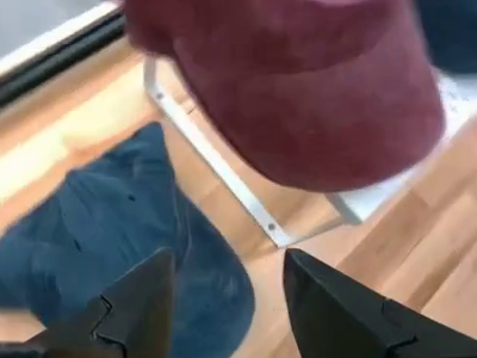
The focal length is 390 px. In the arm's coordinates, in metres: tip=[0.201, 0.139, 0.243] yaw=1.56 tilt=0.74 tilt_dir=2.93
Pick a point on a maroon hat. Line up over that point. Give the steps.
Maroon hat: at (307, 72)
Where the gripper would land: (156, 329)
Gap right in the picture ≈ 0.065 m
Gap up in the picture ≈ 0.130 m
Picture right, in the arm's axes = (cos(yaw), sin(yaw)) = (cos(1.56), sin(1.56)) = (0.011, 1.000)
Picture up, in the arm's axes = (-sin(yaw), cos(yaw)) = (-1.000, 0.011)
Move = gap right × picture right + gap up × picture up = 0.065 × (0.011, 1.000) + 0.130 × (-1.000, 0.011) = (-0.129, 0.066) m
Goal = tip + move = (0.201, 0.139) + (-0.129, 0.066) = (0.072, 0.205) m
Distance to move = √((-0.129)² + 0.066²) = 0.145 m
Lined up already (within 0.02 m)? 0.145 ≥ 0.02, so no
